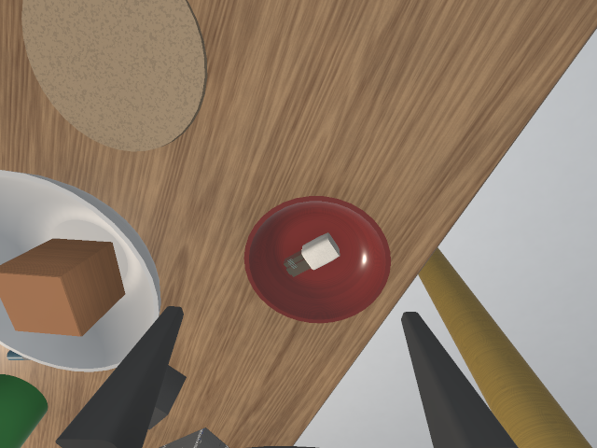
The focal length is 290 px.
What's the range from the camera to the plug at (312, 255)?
About 18.0 centimetres
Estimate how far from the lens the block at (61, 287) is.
About 16.6 centimetres
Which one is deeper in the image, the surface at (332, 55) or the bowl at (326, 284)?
The bowl at (326, 284)
